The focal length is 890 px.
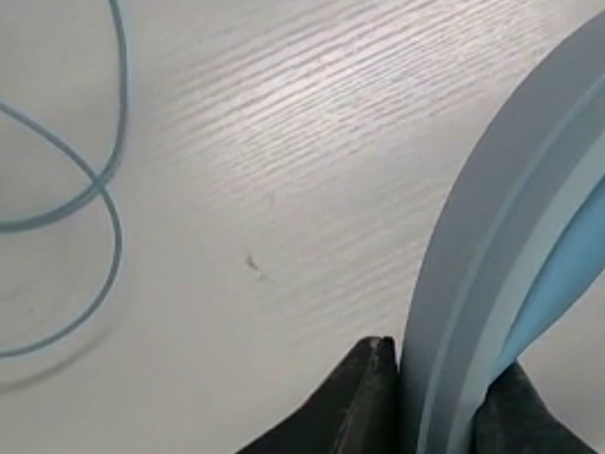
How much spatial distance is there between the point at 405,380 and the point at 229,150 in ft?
0.84

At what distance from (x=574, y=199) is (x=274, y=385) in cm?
25.9

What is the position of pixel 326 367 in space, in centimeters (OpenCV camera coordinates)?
(1.0, 5.6, 35.7)

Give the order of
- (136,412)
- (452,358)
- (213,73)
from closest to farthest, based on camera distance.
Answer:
(452,358), (136,412), (213,73)

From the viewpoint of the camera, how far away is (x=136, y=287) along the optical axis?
14.21 inches

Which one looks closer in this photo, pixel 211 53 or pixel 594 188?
pixel 594 188

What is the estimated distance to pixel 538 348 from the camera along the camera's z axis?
360 mm

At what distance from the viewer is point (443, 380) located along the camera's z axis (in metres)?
0.11

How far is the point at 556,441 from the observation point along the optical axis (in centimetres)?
9.3

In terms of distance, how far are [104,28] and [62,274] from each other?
10.1 centimetres

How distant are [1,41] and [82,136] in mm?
49

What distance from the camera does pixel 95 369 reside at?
1.164 feet

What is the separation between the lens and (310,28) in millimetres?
383

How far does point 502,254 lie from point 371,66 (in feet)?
0.92

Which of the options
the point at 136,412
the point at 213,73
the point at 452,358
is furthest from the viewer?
the point at 213,73

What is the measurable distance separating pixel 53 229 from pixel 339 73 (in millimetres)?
130

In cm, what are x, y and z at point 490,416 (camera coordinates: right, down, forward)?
(2.2, 2.3, 10.3)

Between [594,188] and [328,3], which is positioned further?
[328,3]

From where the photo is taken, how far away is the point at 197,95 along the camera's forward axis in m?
0.38

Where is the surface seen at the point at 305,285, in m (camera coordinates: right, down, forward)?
(0.002, 0.024, 0.363)

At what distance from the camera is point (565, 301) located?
0.393ft

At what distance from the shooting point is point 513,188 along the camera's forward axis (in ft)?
0.37

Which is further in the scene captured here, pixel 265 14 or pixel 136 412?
pixel 265 14
